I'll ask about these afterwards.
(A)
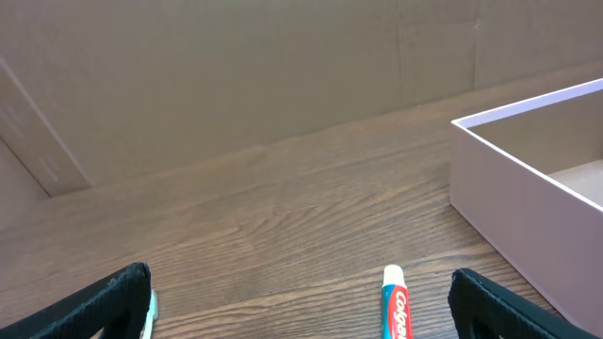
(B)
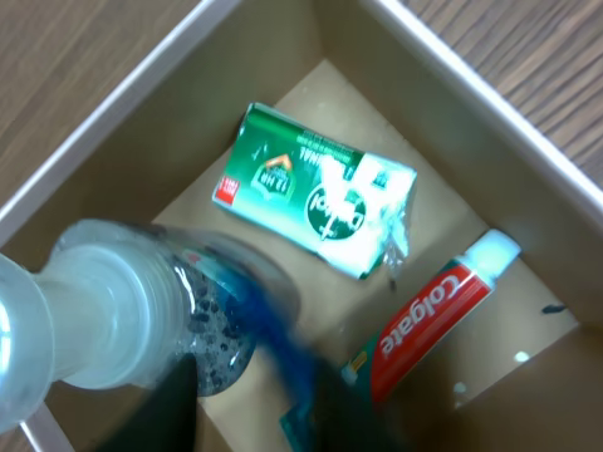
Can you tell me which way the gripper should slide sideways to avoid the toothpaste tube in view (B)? Left
